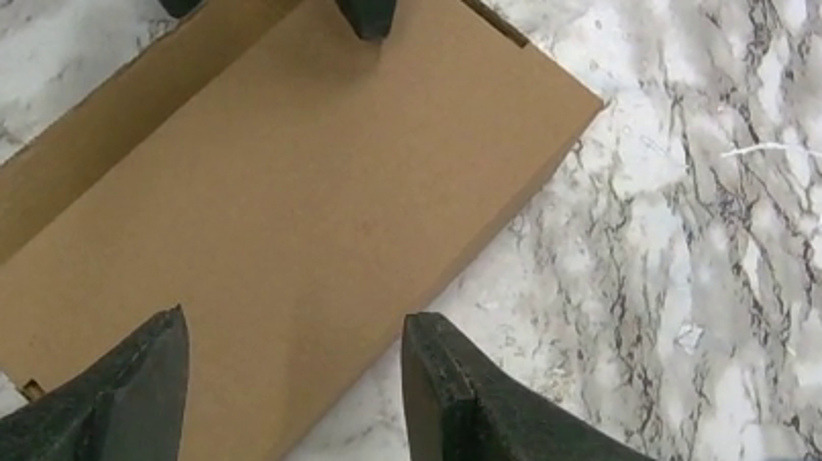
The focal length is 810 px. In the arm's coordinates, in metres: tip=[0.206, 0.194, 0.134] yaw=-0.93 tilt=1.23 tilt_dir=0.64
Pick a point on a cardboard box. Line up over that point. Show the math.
Cardboard box: at (288, 178)
Spot straight below the gripper: (295, 387)
Error right in the picture: about -0.002 m
Error up in the picture: about 0.060 m
Picture right, in the arm's axes = (cos(yaw), sin(yaw)) = (cos(-0.93), sin(-0.93)) = (0.598, -0.802)
Picture up, in the arm's axes = (-sin(yaw), cos(yaw)) = (0.802, 0.598)
Move = error right * picture right + error up * picture up = -0.002 * (0.598, -0.802) + 0.060 * (0.802, 0.598) = (0.047, 0.037) m
Goal = tip + move = (0.206, 0.194) + (0.047, 0.037) = (0.253, 0.231) m
Distance to move = sqrt(0.047^2 + 0.037^2) = 0.060 m
Lined up before the move (within 0.02 m)? 0.060 >= 0.02, so no
